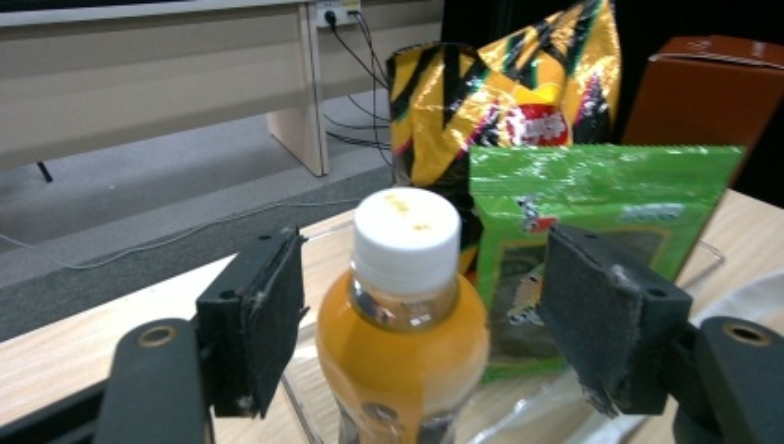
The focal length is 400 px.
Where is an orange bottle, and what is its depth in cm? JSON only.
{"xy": [402, 326], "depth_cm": 11.5}
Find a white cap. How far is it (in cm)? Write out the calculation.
Location: (407, 219)
Edge pixels: (406, 187), (406, 295)
Size in pixels = 295 - 187 = 108 px
Physical size: about 3.2 cm
Distance = focal length * physical size / size in pixels = 400 * 3.2 / 108 = 11.9 cm
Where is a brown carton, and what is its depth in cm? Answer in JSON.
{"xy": [710, 87], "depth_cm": 17.0}
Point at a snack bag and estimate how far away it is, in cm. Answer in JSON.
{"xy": [635, 193], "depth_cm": 17.9}
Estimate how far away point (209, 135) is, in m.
1.99
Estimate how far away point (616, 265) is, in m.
0.08
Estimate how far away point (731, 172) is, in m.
0.18
